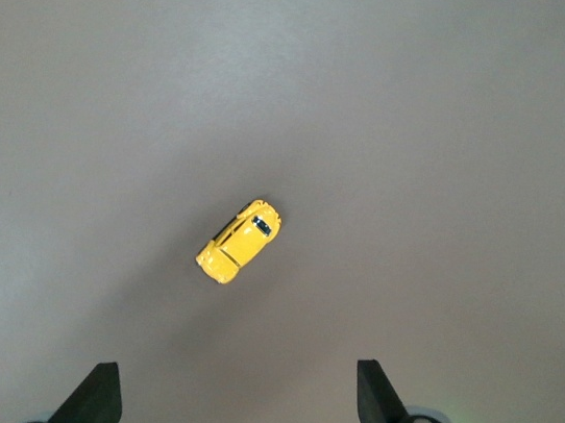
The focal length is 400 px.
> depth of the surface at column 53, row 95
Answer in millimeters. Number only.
413
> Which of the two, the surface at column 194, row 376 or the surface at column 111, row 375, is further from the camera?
surface at column 194, row 376
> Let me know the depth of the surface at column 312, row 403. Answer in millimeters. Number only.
541
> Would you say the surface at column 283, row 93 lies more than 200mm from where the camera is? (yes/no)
Yes.
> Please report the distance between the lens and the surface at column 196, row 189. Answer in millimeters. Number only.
457
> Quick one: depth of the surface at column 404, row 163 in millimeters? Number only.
485
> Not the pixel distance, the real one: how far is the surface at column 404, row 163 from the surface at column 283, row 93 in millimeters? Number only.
166
